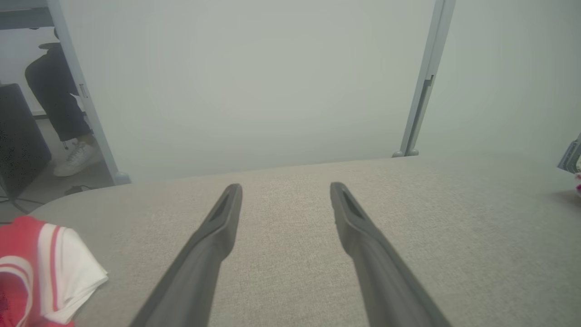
Does pixel (85, 226) or pixel (316, 127) sit farther from the camera? Tell me briefly.
pixel (316, 127)

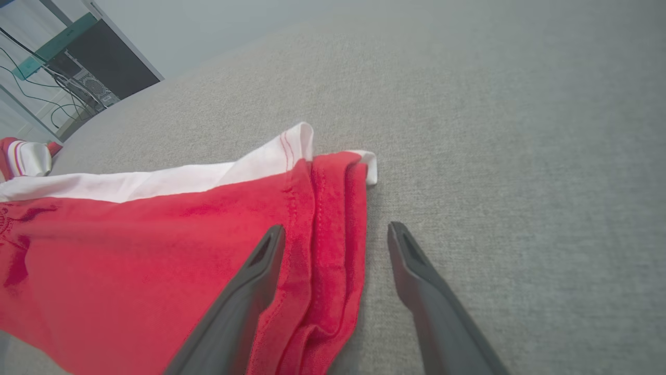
Does pixel (424, 309) or pixel (498, 274) sit farther from the camera? Tell me briefly.
pixel (498, 274)

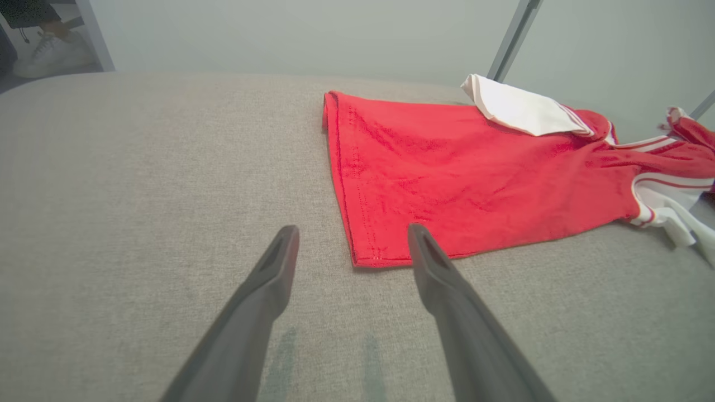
Does pixel (337, 103) or pixel (611, 33) sit farther from the camera? Tell me briefly.
pixel (611, 33)

